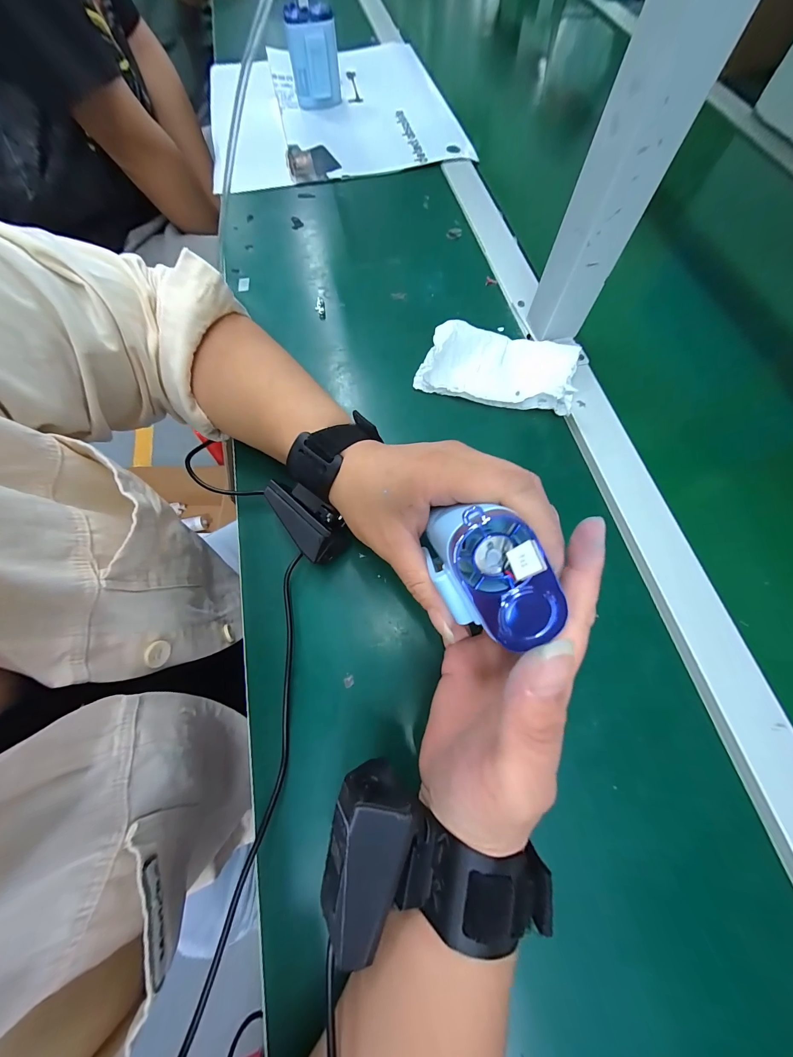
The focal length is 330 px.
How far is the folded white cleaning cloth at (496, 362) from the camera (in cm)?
30.8
